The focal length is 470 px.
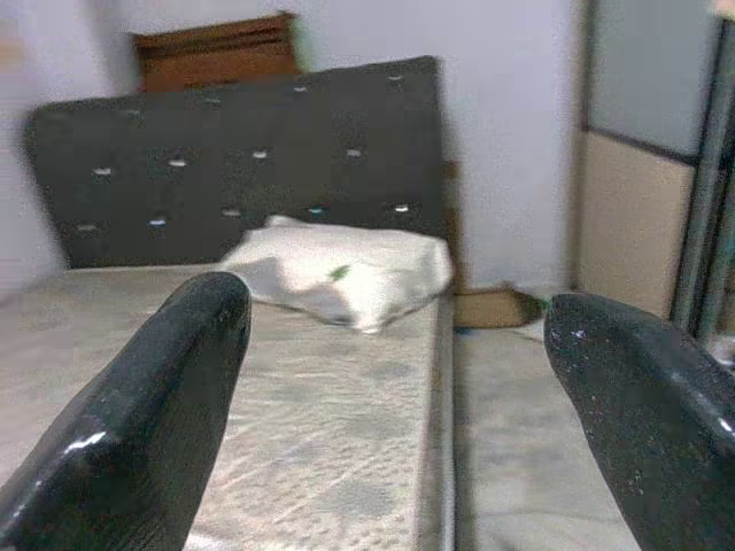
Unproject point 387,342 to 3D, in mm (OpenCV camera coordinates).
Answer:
(30, 142, 967)

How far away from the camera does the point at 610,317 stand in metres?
0.08

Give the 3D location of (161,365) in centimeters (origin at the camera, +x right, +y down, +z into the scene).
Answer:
(-3.0, 1.3, 6.6)

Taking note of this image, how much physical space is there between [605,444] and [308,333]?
97.5 centimetres

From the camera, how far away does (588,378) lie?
8.7cm

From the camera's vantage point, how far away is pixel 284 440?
2.358 ft

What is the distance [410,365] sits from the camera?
884mm

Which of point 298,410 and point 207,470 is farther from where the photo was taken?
point 298,410

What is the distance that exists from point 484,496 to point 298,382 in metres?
0.52

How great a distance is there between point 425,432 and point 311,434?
17.6 centimetres

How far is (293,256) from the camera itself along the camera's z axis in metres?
1.16

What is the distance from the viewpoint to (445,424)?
0.80 metres

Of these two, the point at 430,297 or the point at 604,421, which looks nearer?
the point at 604,421

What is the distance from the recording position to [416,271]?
1.11 metres

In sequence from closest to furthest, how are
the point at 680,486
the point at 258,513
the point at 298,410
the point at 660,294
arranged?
the point at 680,486 < the point at 258,513 < the point at 298,410 < the point at 660,294

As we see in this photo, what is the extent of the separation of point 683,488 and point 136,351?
79mm

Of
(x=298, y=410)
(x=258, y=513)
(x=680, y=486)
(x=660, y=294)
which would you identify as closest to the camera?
(x=680, y=486)

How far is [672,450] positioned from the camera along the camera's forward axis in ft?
0.21

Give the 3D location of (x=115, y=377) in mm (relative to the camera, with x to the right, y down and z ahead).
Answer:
(-35, 14, 64)

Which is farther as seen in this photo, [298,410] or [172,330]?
[298,410]

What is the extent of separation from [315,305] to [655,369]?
1037mm

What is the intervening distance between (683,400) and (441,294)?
112.9 centimetres

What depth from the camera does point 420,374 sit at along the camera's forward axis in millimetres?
855
